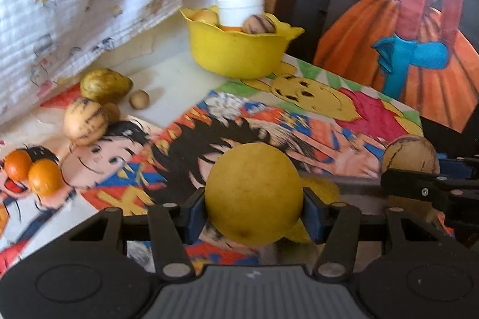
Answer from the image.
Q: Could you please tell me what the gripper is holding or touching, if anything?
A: The gripper has a round, yellow-orange fruit between its two black fingers.
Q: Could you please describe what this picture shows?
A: A black gripper is positioned around a round yellow fruit above a surface covered in colourful cartoon prints, with other small fruit-like items and a yellow bowl nearby.
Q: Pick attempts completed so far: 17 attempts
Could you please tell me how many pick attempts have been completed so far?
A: So far, 17 pick attempts have been completed.
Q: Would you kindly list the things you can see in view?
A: I can see a black gripper, a large round yellow fruit, two small orange fruits, several brownish or greenish roundish items, a yellow bowl with things in it, and colourful cartoon-printed surfaces.
Q: Quick check: width of the yellow fruit @ (254, 194)? I need it in mm. Answer in a sentence.
A: The yellow fruit @ (254, 194) has a width of 48 mm.
